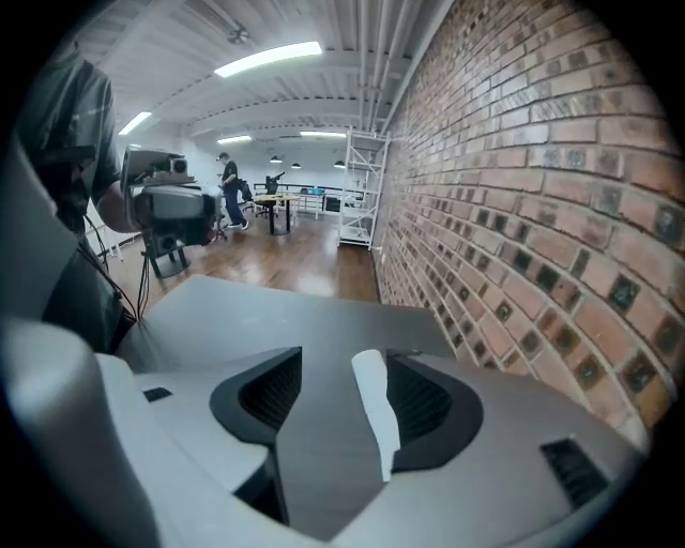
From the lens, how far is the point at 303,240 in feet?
10.19

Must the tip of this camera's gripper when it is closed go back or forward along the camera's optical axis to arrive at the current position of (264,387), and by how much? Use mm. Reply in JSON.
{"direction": "back", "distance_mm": 49}

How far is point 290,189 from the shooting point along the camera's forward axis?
15.948ft

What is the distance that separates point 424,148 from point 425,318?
1060 millimetres

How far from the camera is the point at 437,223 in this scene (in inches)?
26.62

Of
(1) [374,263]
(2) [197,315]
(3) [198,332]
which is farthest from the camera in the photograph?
(1) [374,263]

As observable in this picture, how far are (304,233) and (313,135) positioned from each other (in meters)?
3.34

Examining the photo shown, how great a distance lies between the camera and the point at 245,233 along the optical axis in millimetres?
3170

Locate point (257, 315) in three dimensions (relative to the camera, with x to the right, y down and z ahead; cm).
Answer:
(-20.5, 10.8, 35.9)

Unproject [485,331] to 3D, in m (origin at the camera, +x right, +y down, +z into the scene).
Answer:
(0.377, 0.159, 0.327)

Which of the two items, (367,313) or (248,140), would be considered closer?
(367,313)

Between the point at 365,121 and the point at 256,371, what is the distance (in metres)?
4.36

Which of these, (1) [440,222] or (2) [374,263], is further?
(2) [374,263]

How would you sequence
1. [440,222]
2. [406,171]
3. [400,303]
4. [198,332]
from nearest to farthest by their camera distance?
[198,332] < [440,222] < [400,303] < [406,171]

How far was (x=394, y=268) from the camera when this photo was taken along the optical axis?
1305mm

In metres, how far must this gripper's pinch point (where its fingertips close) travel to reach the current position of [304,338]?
0.25

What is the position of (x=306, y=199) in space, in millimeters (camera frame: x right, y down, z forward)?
(-1207, -2445, 5223)

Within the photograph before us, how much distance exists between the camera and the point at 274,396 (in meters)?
0.06

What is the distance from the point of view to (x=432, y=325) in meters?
0.39

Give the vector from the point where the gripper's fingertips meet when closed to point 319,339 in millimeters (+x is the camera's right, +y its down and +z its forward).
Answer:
(-41, 94, 221)

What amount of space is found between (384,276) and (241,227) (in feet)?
11.98

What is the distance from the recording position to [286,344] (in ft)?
1.00

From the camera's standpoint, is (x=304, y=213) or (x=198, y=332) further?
(x=304, y=213)

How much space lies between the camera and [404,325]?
38.6 cm

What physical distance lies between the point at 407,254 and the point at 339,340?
877 millimetres

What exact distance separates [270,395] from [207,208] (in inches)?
6.23

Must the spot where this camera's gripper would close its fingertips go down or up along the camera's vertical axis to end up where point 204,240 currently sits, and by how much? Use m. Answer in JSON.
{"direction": "up", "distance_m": 0.092}
